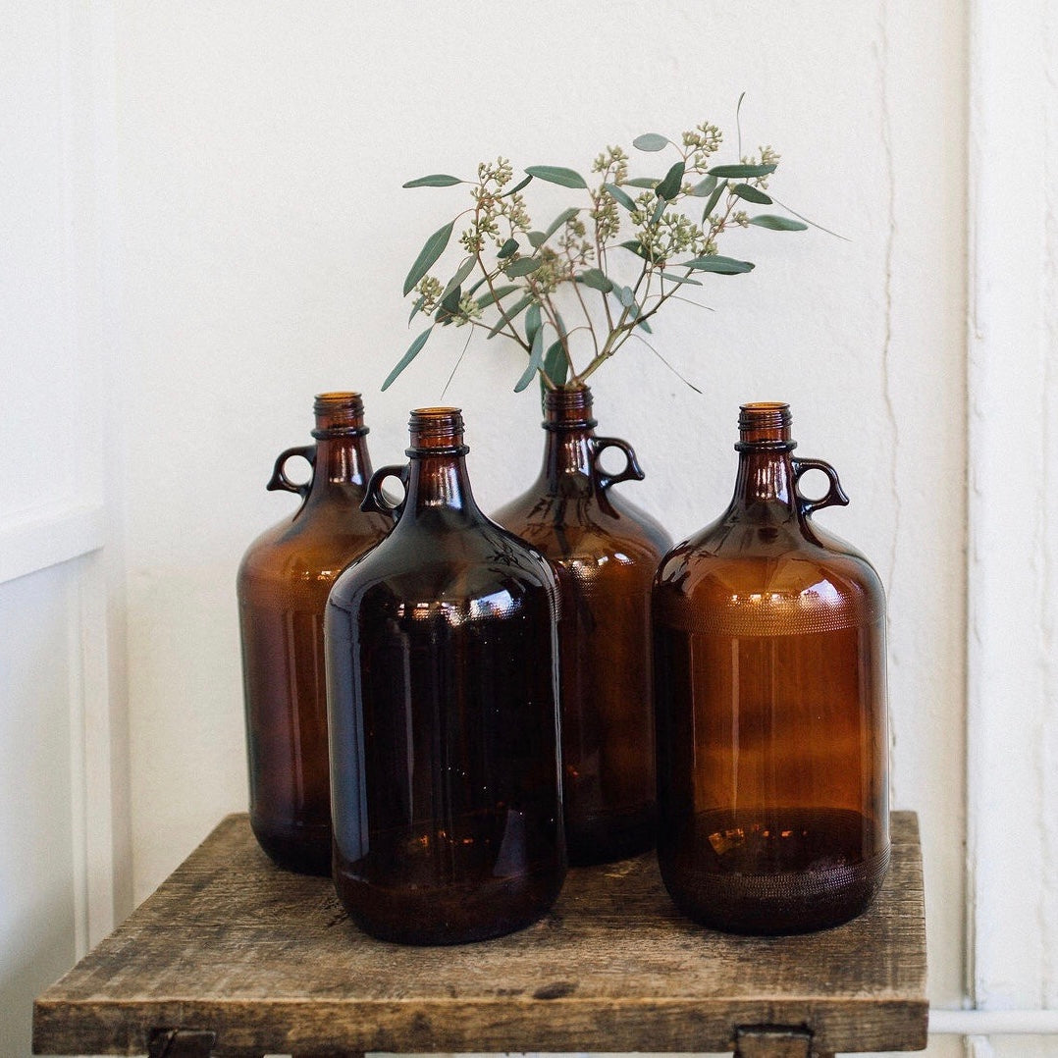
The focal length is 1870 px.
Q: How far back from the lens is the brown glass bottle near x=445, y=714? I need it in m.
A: 1.23 m
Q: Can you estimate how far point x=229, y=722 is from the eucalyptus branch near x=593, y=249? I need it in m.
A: 0.52 m
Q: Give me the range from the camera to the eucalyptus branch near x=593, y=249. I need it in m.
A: 1.51 m
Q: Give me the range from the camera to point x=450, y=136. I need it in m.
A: 1.56 m
